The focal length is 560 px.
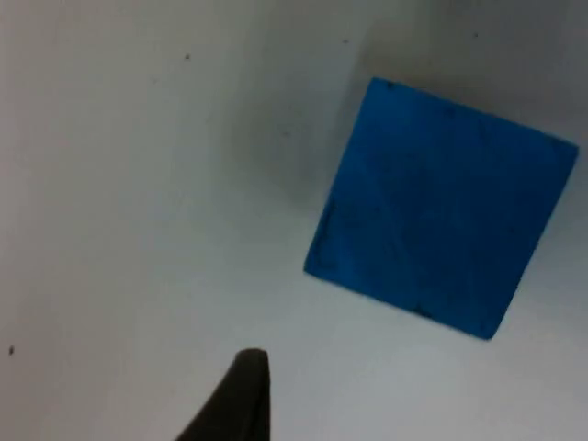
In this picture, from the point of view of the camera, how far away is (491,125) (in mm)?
127

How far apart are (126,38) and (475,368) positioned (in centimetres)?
15.9

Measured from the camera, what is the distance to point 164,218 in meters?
0.196

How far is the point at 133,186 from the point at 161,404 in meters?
0.082

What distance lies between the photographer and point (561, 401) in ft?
0.603

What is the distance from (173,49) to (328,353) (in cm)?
11.5

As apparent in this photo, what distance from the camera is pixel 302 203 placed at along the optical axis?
186 mm

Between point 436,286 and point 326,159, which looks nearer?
point 436,286

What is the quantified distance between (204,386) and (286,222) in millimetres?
69

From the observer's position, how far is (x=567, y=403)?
18.4cm

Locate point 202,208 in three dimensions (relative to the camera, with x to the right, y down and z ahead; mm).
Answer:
(-31, -10, 193)

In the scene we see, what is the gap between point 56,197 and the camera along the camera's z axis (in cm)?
20.2

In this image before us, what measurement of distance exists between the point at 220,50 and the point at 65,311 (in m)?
0.111

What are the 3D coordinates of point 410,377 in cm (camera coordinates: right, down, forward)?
(4.0, 4.8, 19.1)

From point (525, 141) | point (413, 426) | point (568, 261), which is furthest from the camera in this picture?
point (413, 426)

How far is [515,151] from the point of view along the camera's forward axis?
12.7 cm

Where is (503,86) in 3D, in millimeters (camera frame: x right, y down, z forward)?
(63, -45, 168)

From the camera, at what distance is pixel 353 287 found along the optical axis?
141 mm

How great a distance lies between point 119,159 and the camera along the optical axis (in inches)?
7.66

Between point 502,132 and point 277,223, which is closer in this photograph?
point 502,132

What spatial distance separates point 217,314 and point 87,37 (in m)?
0.104

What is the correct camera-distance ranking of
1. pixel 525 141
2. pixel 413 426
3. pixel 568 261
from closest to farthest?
1. pixel 525 141
2. pixel 568 261
3. pixel 413 426

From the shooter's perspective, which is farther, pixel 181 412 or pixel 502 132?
pixel 181 412
